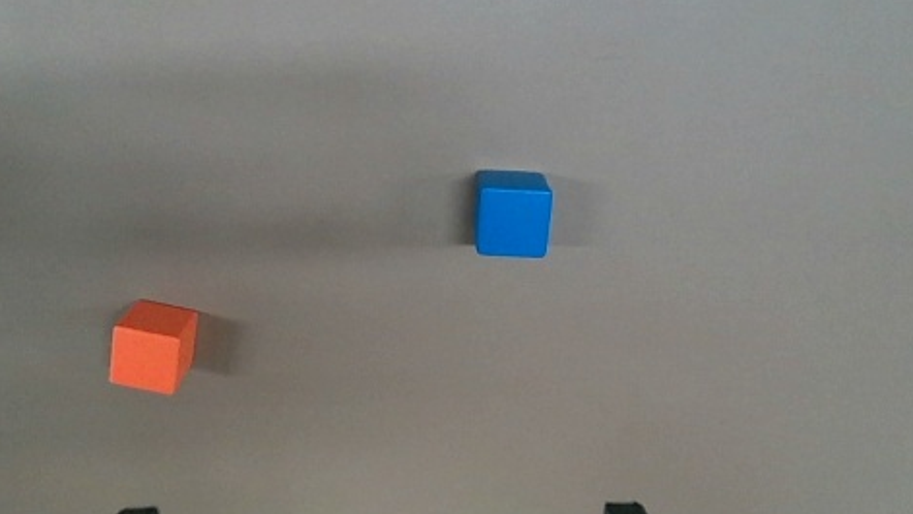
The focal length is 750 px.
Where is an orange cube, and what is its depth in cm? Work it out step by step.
Pixel: (154, 336)
Edge pixels: (143, 388), (162, 302)
Span in pixels = √((162 − 143)² + (388 − 302)²) = 88 px
True span ≈ 6.7 cm
Distance from the camera = focal length × true span / span in pixels = 750 × 6.7 / 88 = 57.1 cm
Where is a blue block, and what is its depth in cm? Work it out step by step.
Pixel: (512, 200)
Edge pixels: (512, 257), (515, 171)
Span in pixels = √((515 − 512)² + (257 − 171)²) = 86 px
True span ≈ 6.2 cm
Distance from the camera = focal length × true span / span in pixels = 750 × 6.2 / 86 = 54.1 cm
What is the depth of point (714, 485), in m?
0.648
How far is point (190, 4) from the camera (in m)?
0.515
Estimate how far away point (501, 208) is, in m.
0.513
